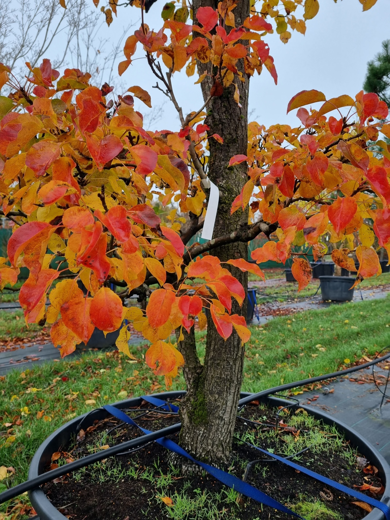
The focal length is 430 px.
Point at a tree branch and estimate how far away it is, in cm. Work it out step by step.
Position in the image: (231, 238)
Opposite edges: (183, 256), (276, 224)
Size in pixels = sqrt((276 - 183)^2 + (256 - 224)^2) = 98 px
Physical size: about 27.5 cm
Depth = focal length * physical size / size in pixels = 430 * 27.5 / 98 = 120.7 cm
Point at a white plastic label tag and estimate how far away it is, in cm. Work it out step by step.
Position in the image: (210, 212)
Opposite edges: (206, 239), (214, 184)
Size in pixels = sqrt((214 - 206)^2 + (239 - 184)^2) = 56 px
Physical size: about 15.3 cm
Depth = focal length * physical size / size in pixels = 430 * 15.3 / 56 = 117.5 cm
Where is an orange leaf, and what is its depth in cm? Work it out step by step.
Position in the image: (106, 310)
Opposite edges: (104, 287), (108, 331)
Size in pixels = sqrt((108 - 104)^2 + (331 - 287)^2) = 44 px
Physical size: about 7.7 cm
Depth = focal length * physical size / size in pixels = 430 * 7.7 / 44 = 75.2 cm
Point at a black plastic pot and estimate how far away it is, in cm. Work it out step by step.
Position in the image: (101, 339)
Opposite edges: (77, 345), (118, 335)
Size in pixels = sqrt((118 - 77)^2 + (345 - 335)^2) = 42 px
Physical size: about 40.3 cm
Depth = focal length * physical size / size in pixels = 430 * 40.3 / 42 = 412.6 cm
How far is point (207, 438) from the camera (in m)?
1.445
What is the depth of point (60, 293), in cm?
79.8
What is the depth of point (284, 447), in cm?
154.4
